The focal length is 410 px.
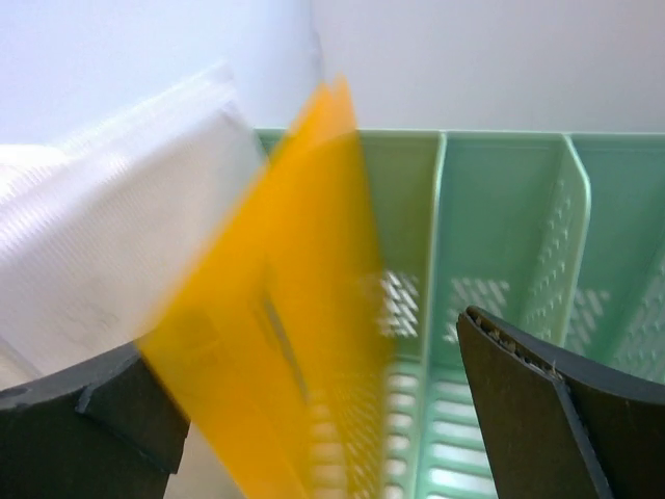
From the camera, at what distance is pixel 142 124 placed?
0.723ft

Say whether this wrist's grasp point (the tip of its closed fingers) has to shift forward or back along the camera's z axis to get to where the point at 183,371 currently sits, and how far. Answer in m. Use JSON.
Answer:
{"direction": "back", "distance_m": 0.030}

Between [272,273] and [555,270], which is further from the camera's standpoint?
[555,270]

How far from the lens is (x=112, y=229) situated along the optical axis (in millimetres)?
200

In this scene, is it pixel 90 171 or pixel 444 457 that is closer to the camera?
pixel 90 171

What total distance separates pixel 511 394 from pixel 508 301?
0.290 metres

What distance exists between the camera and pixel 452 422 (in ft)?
1.283

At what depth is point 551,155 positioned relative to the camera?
28.2 centimetres

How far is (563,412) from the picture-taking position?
8.0 centimetres

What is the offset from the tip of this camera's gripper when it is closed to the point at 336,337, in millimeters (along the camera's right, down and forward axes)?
(1, 29, 104)

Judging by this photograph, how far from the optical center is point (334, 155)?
10.16 inches

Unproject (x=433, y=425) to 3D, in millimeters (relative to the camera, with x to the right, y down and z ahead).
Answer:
(92, 166, 390)

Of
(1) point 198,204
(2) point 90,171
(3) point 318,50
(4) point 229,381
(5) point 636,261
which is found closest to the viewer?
(4) point 229,381

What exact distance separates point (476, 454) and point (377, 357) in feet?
0.412

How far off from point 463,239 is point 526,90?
0.656 ft

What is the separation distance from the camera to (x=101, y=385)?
0.081 meters

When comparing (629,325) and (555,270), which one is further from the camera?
(629,325)

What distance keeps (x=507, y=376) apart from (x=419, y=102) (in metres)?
0.482

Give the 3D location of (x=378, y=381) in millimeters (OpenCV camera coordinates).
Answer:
(37, 115, 366)

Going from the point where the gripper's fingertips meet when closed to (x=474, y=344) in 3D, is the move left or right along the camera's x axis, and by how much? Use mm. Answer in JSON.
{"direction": "right", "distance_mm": 46}

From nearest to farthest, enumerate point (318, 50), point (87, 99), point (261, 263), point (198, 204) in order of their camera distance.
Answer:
point (261, 263) → point (198, 204) → point (87, 99) → point (318, 50)

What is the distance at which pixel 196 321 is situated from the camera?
12.6cm

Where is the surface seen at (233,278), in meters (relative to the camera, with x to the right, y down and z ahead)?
(-0.037, 0.009, 0.146)

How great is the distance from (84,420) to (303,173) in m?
0.159

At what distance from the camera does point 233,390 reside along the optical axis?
144mm

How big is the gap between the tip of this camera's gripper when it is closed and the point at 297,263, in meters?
0.058

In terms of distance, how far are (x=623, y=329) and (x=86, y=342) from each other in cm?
39.7
